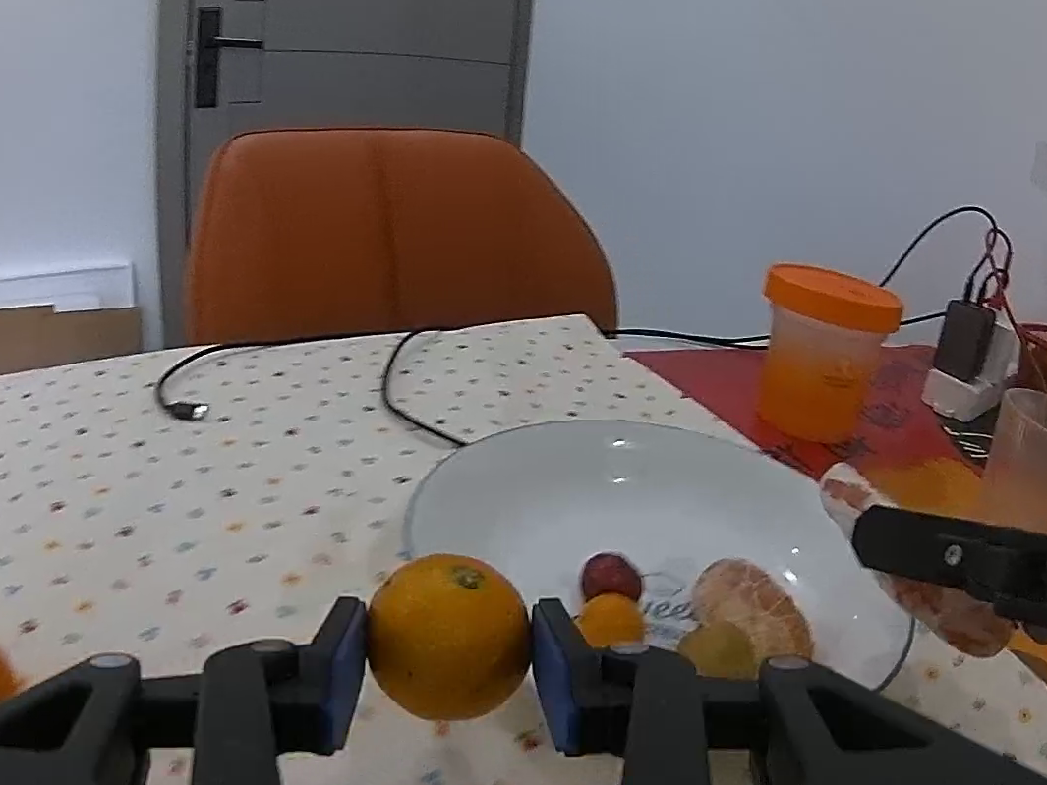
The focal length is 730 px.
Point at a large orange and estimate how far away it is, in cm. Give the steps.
Position in the image: (446, 621)
Endpoints: (448, 554), (448, 719)
Size in the image = 719 - 554 = 165 px
True size ~ 3.3 cm
Distance = focal length * true size / size in the image = 730 * 3.3 / 165 = 14.6 cm
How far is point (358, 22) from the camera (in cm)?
145.0
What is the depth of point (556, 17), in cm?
146.7
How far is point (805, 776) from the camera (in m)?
0.064
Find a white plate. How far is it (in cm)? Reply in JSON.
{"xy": [539, 497], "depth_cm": 32.9}
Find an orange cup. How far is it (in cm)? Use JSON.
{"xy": [834, 319], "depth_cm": 41.4}
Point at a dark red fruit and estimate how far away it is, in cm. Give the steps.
Position in the image: (610, 573)
Endpoints: (580, 575), (642, 577)
Size in the image = sqrt((642 - 580)**2 + (577 - 575)**2) = 62 px
True size ~ 2.4 cm
Distance = focal length * true size / size in the image = 730 * 2.4 / 62 = 28.3 cm
